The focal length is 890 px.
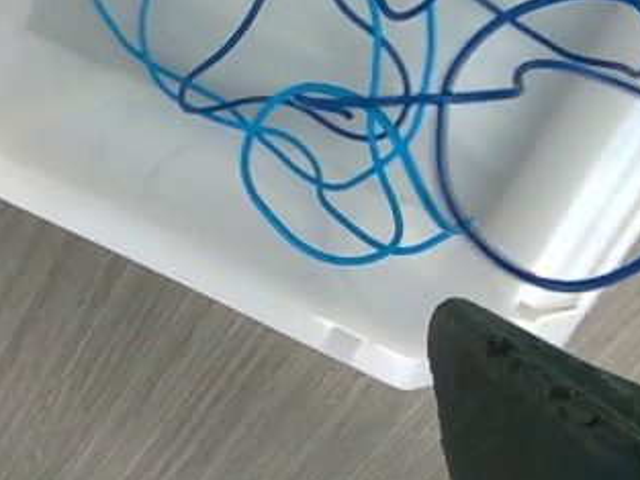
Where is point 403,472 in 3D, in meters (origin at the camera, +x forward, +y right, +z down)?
(0.301, 0.026, 0.076)

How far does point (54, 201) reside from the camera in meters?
0.187

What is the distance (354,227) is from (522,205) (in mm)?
43

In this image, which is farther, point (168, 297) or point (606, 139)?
point (168, 297)

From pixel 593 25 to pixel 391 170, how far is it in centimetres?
6.3

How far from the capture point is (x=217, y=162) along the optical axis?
0.228 m

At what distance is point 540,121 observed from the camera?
0.805 ft

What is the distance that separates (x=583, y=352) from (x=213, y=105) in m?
0.130

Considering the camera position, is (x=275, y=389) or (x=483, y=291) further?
(x=275, y=389)

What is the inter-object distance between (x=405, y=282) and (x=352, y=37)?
2.81 inches

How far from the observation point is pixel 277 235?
204mm

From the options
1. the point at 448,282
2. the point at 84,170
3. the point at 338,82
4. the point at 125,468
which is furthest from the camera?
the point at 125,468

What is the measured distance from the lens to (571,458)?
0.333 feet

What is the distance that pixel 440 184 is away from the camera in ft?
0.830

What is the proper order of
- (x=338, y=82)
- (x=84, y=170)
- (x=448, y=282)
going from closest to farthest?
(x=84, y=170), (x=448, y=282), (x=338, y=82)

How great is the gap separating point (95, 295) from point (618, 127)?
168mm

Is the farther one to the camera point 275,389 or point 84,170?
point 275,389

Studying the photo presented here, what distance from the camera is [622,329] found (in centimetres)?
27.0

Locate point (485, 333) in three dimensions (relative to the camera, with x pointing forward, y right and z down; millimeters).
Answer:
(128, 22, 13)

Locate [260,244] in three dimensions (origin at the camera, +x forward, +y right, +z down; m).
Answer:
(0.199, -0.014, 0.001)

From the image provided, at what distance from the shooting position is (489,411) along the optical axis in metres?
0.126

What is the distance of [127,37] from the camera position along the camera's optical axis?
24.6 centimetres

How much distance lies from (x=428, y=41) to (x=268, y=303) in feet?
0.295
